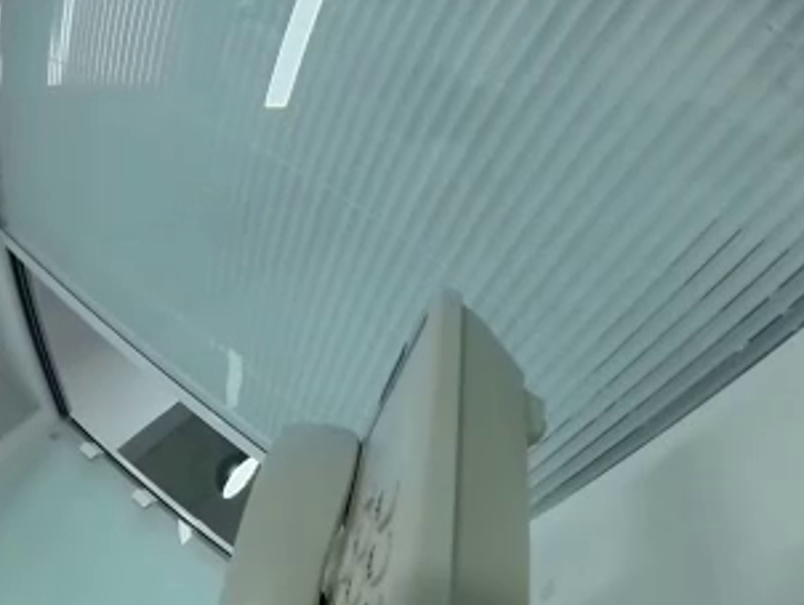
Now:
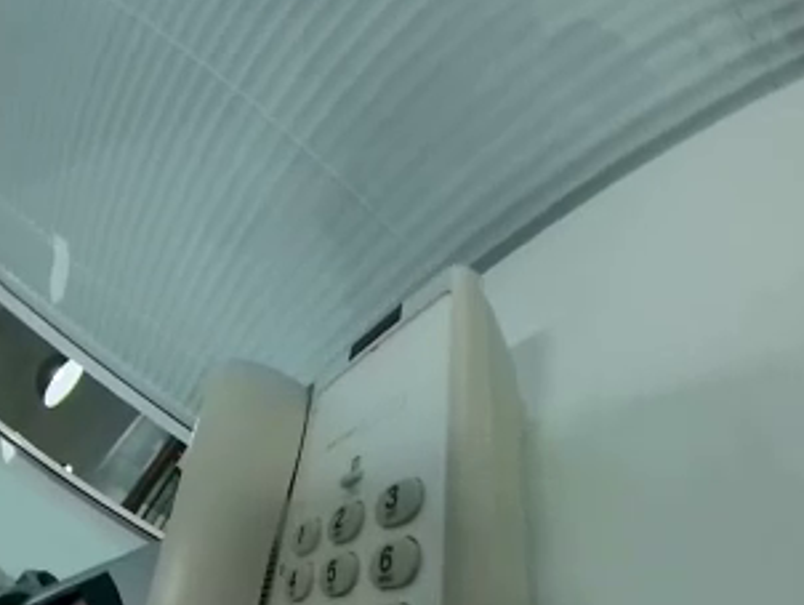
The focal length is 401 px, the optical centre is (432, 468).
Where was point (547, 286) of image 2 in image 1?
[768, 445]
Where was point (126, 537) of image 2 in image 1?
out of view
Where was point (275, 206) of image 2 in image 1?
hidden
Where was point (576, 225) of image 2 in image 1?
[778, 373]
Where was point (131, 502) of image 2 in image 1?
hidden
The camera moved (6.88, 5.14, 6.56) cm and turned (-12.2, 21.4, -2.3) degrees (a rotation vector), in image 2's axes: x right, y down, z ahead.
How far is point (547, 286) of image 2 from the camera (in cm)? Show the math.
In image 1: (768, 445)
Lens distortion: too large to triangulate
Estimated depth ~ 24.9 cm
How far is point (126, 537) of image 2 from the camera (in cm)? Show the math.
In image 1: out of view, so can't triangulate
Estimated depth ~ 118.0 cm
